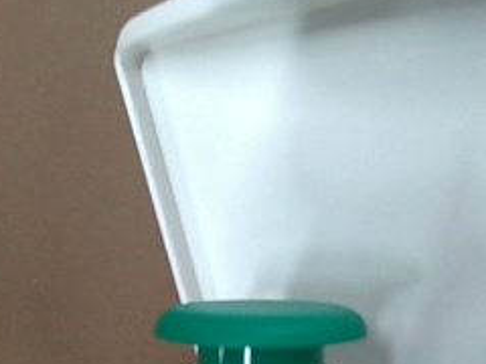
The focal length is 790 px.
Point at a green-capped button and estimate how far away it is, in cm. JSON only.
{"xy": [254, 340], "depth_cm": 14.1}
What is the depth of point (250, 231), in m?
0.192
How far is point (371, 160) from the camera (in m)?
0.184
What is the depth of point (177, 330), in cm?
14.7
